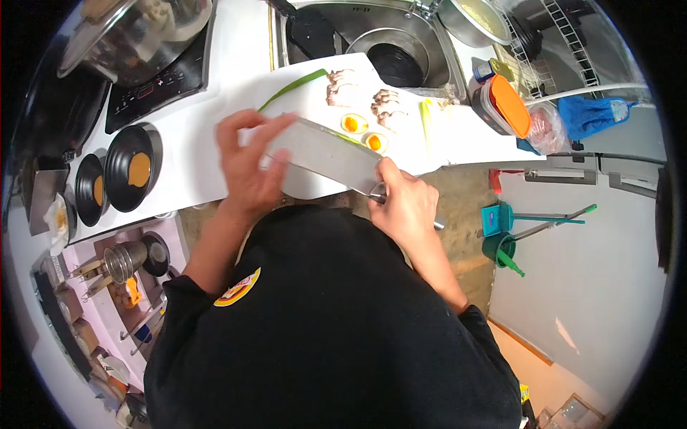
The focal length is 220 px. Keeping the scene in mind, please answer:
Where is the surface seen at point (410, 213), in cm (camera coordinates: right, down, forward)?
(8.5, -0.3, 25.5)

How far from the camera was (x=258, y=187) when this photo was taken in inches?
7.99

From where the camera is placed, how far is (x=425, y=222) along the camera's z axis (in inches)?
10.31

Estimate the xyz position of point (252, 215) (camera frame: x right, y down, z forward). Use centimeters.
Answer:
(-10.1, -0.1, 23.8)

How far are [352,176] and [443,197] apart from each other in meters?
1.39

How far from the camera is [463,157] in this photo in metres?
0.45

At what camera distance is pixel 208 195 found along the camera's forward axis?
13.94 inches

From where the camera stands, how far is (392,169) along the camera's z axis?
255 millimetres

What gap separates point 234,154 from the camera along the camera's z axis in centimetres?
18.2

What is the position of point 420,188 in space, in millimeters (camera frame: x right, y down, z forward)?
(98, -35, 253)

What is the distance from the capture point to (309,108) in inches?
14.23

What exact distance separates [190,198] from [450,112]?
58.7 cm

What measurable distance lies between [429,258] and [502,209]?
5.352 feet

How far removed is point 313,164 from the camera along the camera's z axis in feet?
0.93

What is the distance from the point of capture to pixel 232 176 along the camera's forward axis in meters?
0.20

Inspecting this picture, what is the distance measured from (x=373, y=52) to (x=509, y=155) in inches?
19.15

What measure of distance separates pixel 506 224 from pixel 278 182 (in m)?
1.82

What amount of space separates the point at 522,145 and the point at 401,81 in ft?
1.38
